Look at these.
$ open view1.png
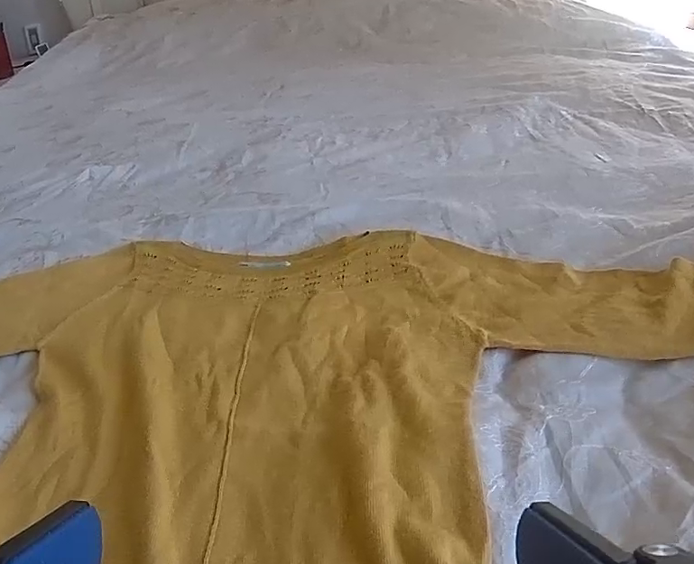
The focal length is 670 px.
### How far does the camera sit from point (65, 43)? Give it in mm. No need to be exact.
approximately 1724 millimetres

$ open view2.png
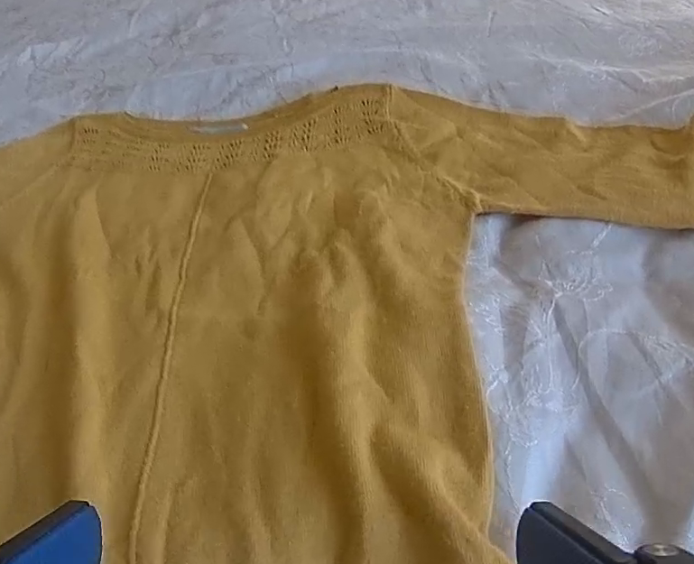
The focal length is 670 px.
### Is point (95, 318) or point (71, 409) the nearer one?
point (71, 409)

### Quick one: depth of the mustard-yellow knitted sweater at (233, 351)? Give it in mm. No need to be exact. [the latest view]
approximately 398 millimetres

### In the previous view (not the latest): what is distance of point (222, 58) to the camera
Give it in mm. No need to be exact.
approximately 1504 millimetres

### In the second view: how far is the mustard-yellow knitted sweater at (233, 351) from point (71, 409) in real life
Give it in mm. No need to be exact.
approximately 103 millimetres

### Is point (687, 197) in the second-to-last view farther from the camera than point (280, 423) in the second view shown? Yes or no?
yes

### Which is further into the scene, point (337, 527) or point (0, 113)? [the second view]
point (0, 113)

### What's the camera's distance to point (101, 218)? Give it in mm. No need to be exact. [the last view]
approximately 516 millimetres

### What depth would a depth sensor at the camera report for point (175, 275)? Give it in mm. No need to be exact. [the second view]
approximately 451 millimetres

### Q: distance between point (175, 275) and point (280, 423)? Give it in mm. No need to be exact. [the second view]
approximately 153 millimetres

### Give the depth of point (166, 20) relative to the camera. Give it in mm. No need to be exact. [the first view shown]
approximately 1684 millimetres

